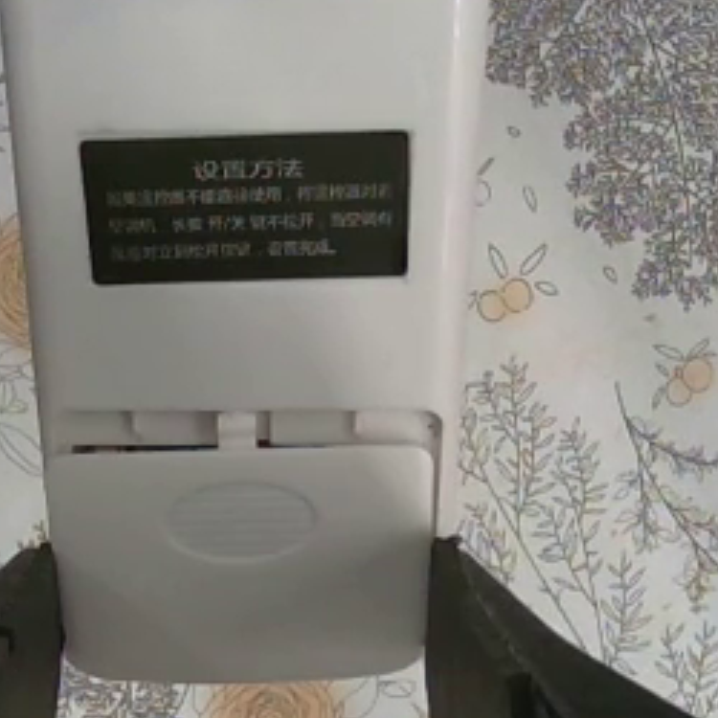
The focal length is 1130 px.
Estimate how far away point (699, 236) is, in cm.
32.8
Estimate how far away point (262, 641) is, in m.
0.152
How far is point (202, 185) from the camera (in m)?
0.127
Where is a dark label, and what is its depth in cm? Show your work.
Pixel: (248, 208)
Opposite edges: (86, 213), (407, 203)
Apparent span = sqrt((407 - 86)**2 + (213 - 203)**2) = 321 px
Actual span ~ 3.6 cm
Depth = focal length * actual span / apparent span = 1130 * 3.6 / 321 = 12.7 cm
